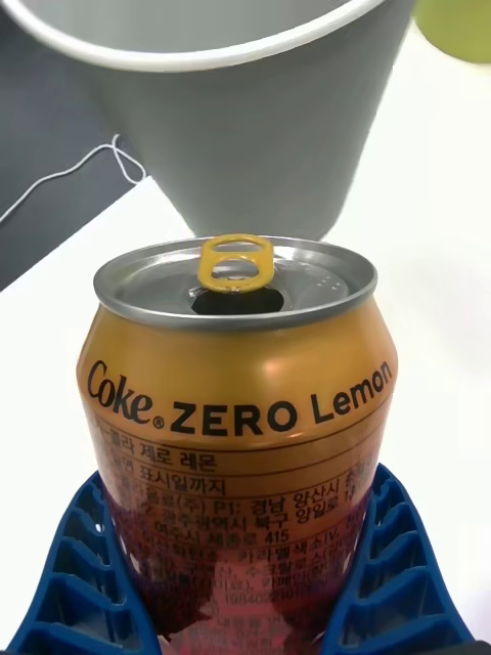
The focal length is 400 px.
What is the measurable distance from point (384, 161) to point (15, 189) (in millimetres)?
1264

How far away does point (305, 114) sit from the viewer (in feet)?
0.612

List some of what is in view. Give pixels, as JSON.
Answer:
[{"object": "can", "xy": [236, 409]}]

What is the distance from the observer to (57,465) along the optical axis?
1.120 ft

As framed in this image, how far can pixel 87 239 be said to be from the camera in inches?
15.31

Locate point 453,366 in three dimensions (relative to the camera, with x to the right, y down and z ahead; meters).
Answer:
(0.170, 0.030, 0.324)

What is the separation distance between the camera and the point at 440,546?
0.295m

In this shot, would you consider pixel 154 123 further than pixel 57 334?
No

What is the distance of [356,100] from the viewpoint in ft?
0.654

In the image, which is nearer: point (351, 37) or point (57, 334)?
point (351, 37)

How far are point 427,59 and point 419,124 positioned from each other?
3.02 inches

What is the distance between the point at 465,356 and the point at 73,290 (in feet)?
1.153

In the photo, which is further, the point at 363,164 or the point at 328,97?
the point at 363,164

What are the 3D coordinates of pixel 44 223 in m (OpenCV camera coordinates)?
(-0.580, -0.308, 1.161)

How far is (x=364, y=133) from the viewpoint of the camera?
25.0 centimetres

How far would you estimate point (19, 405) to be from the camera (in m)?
0.358

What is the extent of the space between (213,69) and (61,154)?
1380 millimetres

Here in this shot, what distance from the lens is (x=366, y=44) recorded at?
0.166 m
